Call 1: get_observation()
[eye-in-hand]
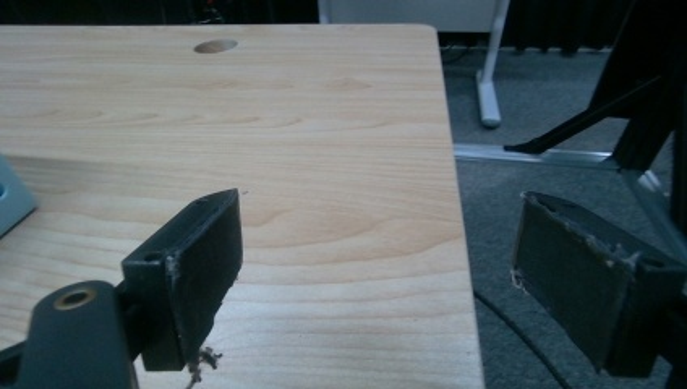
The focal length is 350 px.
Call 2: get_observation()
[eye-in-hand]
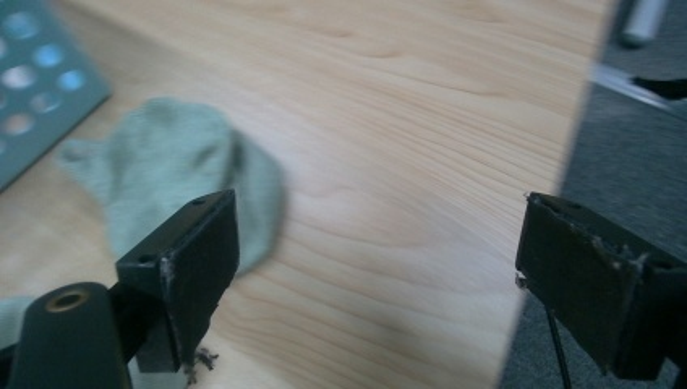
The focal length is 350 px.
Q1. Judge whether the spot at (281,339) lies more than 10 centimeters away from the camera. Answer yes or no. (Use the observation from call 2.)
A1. Yes

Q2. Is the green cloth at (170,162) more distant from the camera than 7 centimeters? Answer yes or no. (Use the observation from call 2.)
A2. Yes

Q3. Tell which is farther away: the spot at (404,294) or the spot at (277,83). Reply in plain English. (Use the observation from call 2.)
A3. The spot at (277,83) is the more distant one.

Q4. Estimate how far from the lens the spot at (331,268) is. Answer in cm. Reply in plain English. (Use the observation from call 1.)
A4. I'd say 16.0 centimeters.

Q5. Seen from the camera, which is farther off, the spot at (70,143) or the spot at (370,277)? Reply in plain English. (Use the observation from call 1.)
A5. The spot at (70,143), by depth.

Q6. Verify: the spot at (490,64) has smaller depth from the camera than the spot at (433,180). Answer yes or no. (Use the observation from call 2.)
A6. No

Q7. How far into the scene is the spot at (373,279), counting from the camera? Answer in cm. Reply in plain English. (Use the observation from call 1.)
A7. About 15.4 centimeters from the camera.

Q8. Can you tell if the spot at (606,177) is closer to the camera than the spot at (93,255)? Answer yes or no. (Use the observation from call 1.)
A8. No

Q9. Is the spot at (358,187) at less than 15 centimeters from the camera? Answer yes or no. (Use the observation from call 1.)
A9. No

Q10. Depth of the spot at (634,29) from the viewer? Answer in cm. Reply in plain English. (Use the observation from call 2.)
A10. 104.5 centimeters from the camera.

